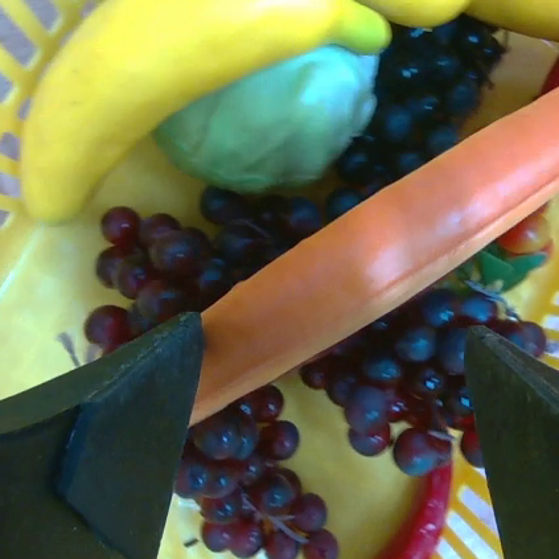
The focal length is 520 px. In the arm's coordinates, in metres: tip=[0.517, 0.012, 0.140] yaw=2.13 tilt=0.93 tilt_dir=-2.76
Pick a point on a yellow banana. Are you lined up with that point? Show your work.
Yellow banana: pixel (210, 17)
Spot straight below the gripper: (332, 327)
Gap right in the image ≈ -0.037 m
Gap up in the image ≈ 0.086 m
Image right, in the arm's axes = (cos(yaw), sin(yaw)) = (cos(2.13), sin(2.13)) = (-0.531, 0.848)
Image up, in the arm's axes = (-sin(yaw), cos(yaw)) = (-0.848, -0.531)
Move = gap right × image right + gap up × image up = -0.037 × (-0.531, 0.848) + 0.086 × (-0.848, -0.531) = (-0.053, -0.077) m
New position = tip + move = (0.517, 0.012) + (-0.053, -0.077) = (0.464, -0.065) m
Distance to move = √((-0.053)² + (-0.077)²) = 0.093 m
Lined up (within 0.02 m)? 0.093 ≥ 0.02, so no
